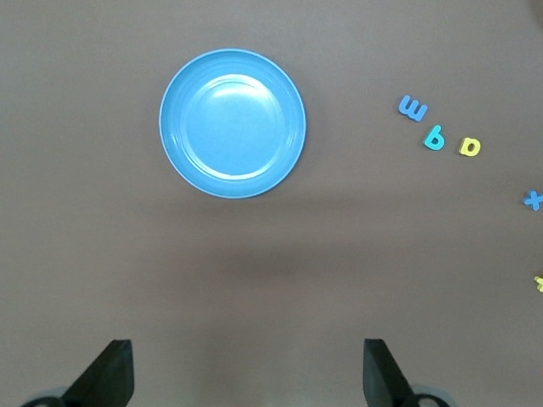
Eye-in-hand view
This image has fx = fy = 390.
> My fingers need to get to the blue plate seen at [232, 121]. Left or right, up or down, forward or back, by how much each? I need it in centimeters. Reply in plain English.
Should be 4.9 centimeters to the left, 13.6 centimeters up and 39.2 centimeters forward.
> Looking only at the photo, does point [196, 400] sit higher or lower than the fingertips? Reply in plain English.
In the photo, point [196, 400] appears lower than the fingertips.
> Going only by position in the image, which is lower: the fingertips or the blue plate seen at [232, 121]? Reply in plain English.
The fingertips are lower in the image.
